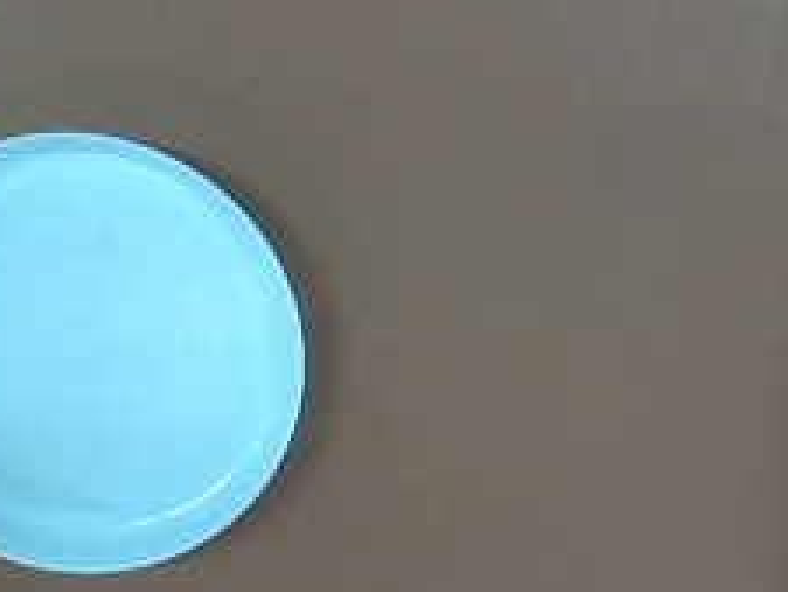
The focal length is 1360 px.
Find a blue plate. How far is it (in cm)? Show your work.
Location: (78, 352)
Endpoints: (77, 134), (77, 572)
Apparent size = 572 − 134 = 438 px
True size ≈ 18.5 cm
Distance from the camera = focal length × true size / apparent size = 1360 × 18.5 / 438 = 57.4 cm
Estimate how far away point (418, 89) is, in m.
0.55
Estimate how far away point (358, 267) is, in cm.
56.8
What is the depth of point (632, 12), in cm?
54.9
